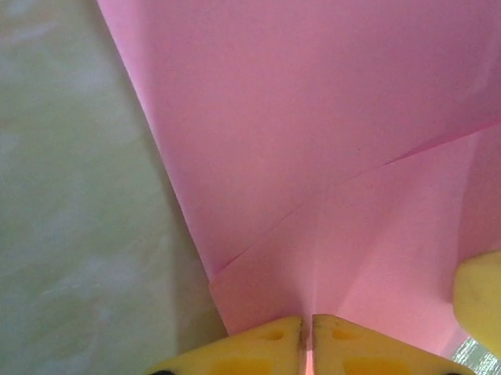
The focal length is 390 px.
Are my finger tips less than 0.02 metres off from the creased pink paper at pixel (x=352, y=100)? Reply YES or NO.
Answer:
NO.
